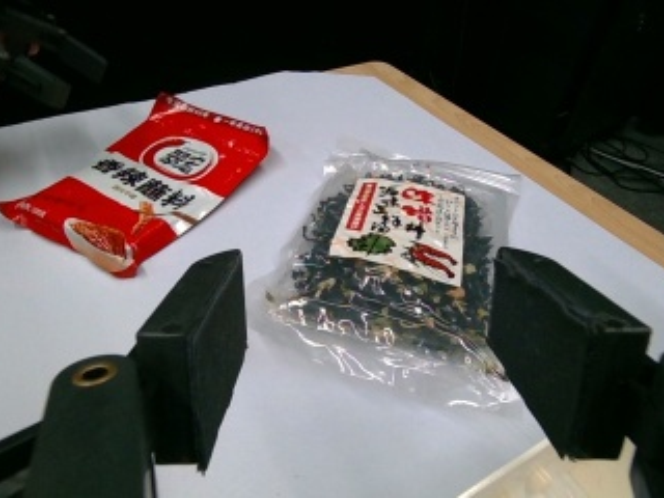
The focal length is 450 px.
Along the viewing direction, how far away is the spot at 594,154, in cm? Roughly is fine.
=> 182 cm
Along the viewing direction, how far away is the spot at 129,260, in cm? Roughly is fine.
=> 35 cm
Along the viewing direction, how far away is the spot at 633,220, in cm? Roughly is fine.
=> 46 cm
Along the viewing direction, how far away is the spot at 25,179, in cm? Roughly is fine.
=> 43 cm
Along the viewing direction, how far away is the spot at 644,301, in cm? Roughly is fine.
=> 36 cm
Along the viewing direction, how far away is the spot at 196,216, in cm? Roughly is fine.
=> 39 cm
